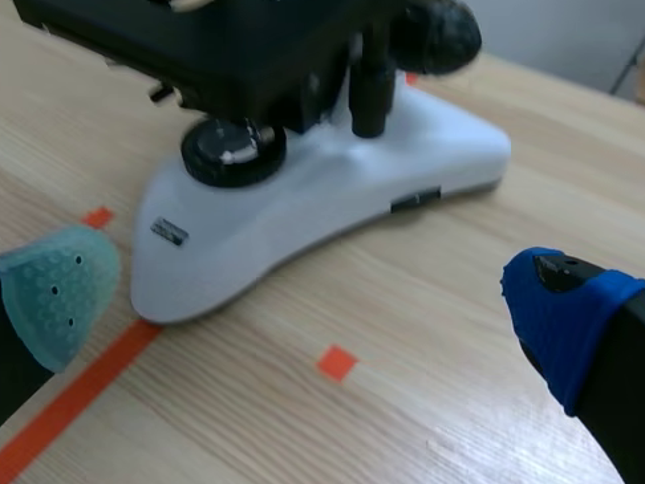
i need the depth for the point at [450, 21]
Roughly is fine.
about 0.30 m
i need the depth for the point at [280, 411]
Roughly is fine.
about 0.30 m
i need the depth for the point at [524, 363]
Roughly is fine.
about 0.32 m
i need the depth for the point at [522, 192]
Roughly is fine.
about 0.42 m
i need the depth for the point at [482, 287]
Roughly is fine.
about 0.36 m
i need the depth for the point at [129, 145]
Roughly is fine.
about 0.46 m
